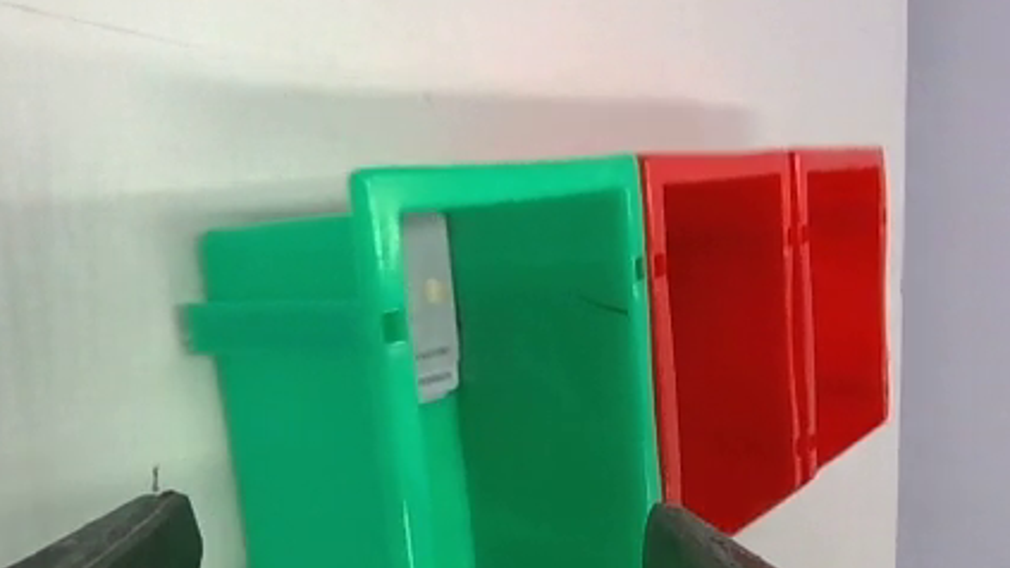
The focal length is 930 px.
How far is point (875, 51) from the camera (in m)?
0.676
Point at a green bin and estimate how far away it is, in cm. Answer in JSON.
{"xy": [540, 476], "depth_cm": 31.7}
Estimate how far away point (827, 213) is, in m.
0.453
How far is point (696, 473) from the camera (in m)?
0.410
